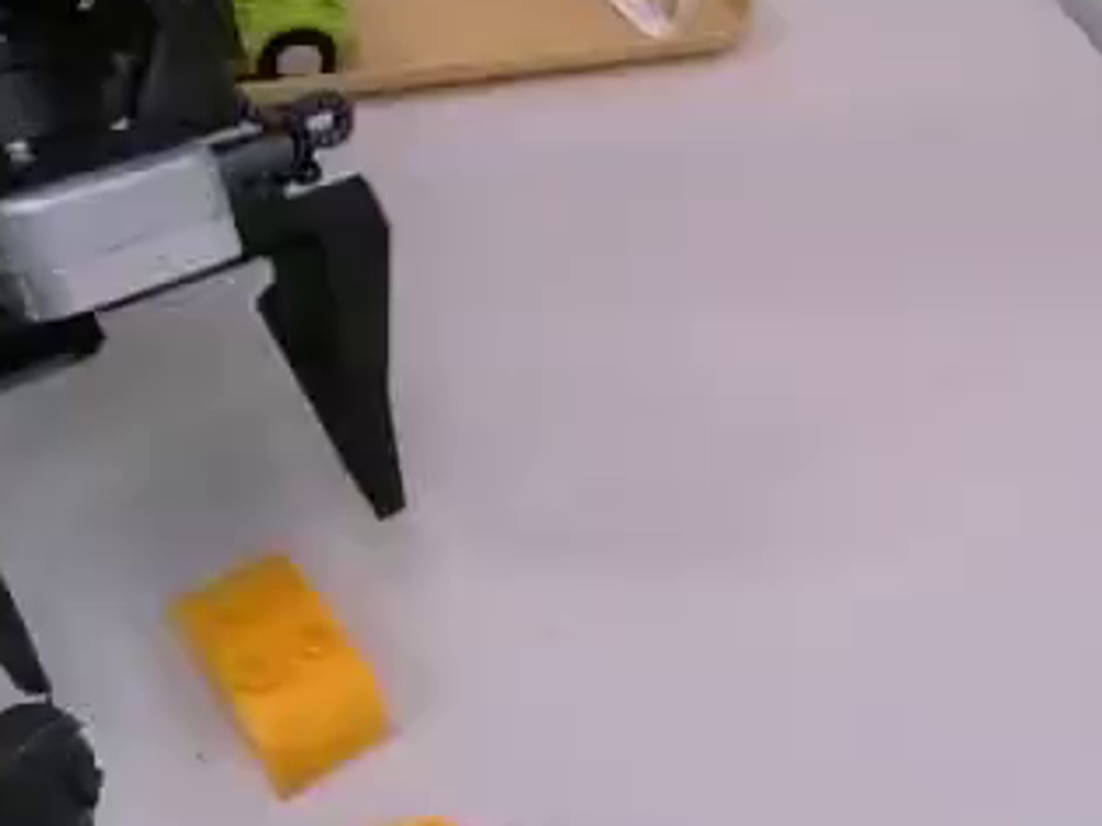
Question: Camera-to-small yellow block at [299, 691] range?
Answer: 33.9 centimetres

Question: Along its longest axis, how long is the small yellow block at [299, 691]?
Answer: 5.7 centimetres

